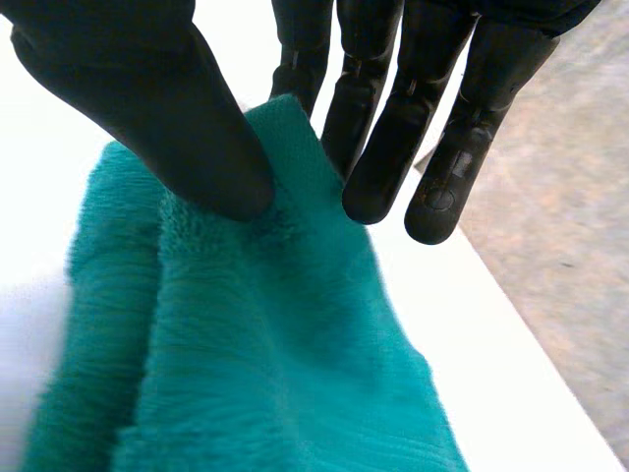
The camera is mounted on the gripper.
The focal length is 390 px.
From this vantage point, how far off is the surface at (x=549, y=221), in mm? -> It's about 610 mm away.
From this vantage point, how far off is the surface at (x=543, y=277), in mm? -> It's about 590 mm away.
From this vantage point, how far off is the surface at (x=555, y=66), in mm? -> It's about 692 mm away.
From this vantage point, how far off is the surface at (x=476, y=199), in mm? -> It's about 722 mm away.
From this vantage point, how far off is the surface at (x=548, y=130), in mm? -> It's about 662 mm away.
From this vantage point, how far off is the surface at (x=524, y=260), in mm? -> It's about 620 mm away.
